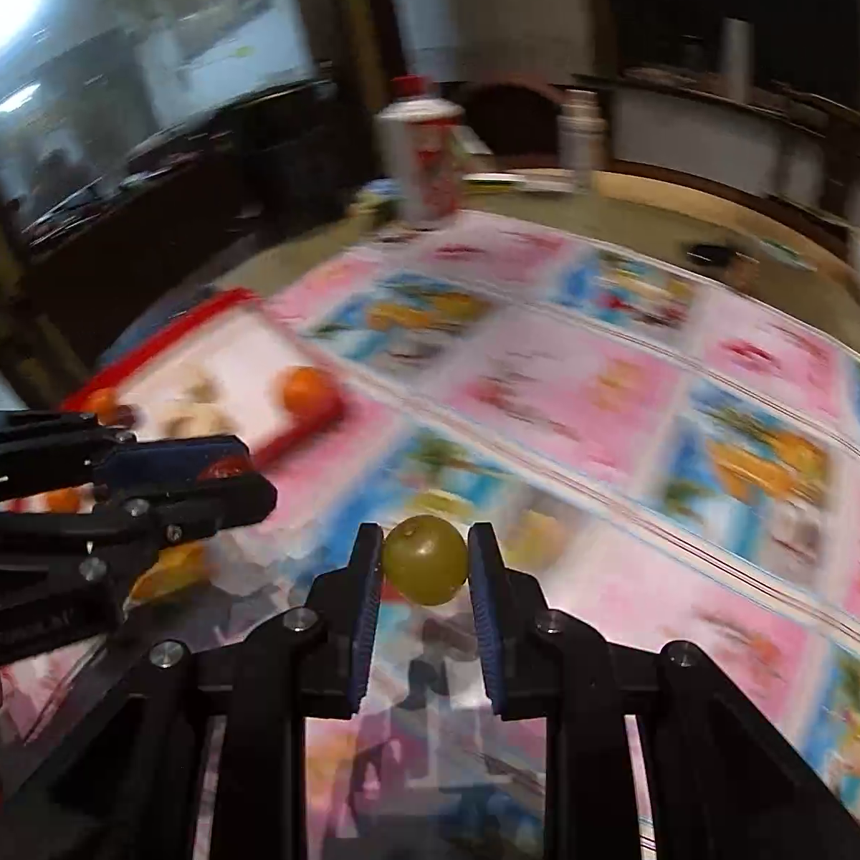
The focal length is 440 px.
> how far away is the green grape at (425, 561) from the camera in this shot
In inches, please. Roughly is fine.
4 in.
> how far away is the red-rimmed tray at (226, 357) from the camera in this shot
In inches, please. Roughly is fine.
14 in.
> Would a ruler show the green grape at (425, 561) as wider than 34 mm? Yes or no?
No.
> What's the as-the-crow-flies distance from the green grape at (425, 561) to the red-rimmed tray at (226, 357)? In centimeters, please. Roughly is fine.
32 cm.
